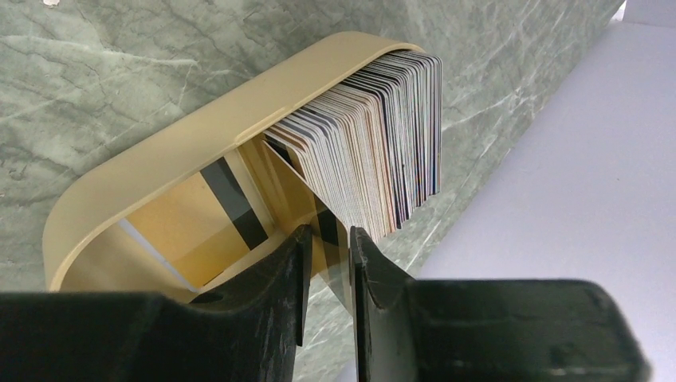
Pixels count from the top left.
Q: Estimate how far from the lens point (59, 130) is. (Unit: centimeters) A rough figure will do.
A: 12 cm
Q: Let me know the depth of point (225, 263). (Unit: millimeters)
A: 185 mm
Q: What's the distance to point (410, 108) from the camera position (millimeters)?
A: 153 mm
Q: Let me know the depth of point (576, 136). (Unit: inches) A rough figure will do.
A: 18 in
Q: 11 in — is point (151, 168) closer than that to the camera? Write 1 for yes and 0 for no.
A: 1
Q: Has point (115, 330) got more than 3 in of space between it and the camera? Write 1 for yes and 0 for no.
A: 0
